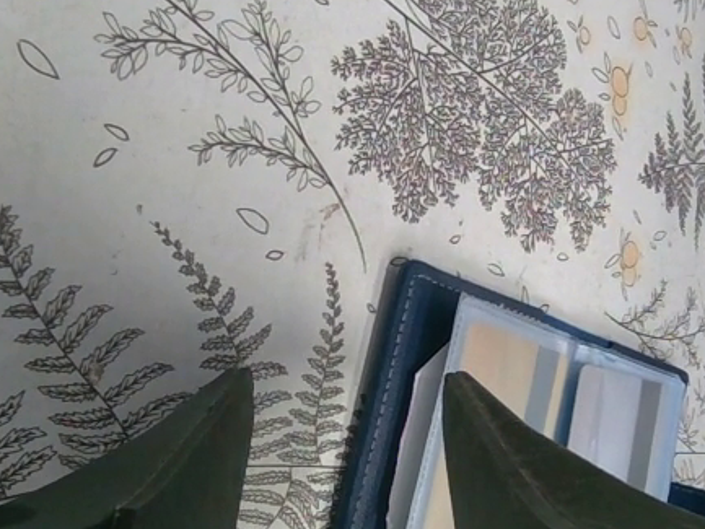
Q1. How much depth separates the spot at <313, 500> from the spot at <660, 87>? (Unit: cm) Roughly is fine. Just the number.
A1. 9

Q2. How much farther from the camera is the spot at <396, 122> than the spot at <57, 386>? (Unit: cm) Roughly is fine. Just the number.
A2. 5

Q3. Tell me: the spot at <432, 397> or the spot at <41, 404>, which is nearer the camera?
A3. spot at <41, 404>

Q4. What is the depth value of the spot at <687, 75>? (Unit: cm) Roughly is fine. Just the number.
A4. 27

